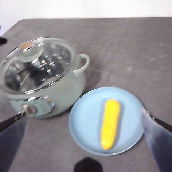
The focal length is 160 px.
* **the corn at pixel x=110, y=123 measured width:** 37 mm.
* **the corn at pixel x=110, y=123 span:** 129 mm.
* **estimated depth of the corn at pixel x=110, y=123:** 403 mm.
